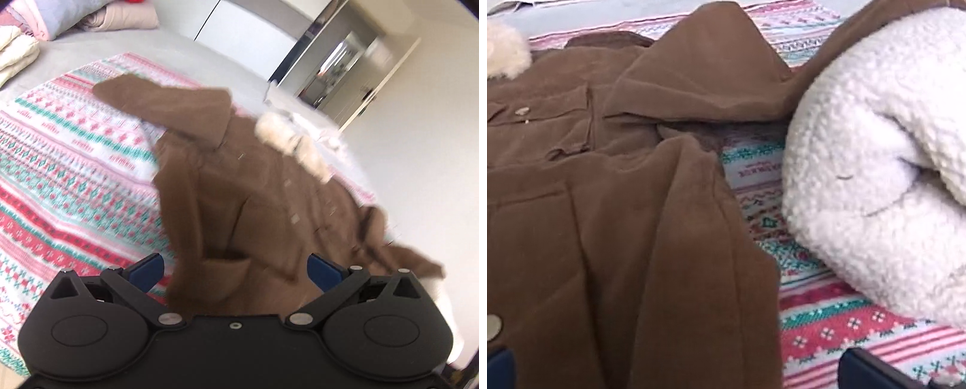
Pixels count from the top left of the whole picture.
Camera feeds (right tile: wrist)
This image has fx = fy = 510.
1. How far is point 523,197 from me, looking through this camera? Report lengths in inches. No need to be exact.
approximately 10 inches
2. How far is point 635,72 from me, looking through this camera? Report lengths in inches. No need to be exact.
approximately 16 inches
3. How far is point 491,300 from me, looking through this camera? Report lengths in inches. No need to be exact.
approximately 8 inches
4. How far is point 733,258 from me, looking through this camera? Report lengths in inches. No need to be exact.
approximately 8 inches
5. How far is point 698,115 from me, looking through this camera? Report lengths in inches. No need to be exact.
approximately 14 inches
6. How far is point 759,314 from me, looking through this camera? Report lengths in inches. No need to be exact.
approximately 7 inches
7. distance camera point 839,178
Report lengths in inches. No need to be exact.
approximately 7 inches
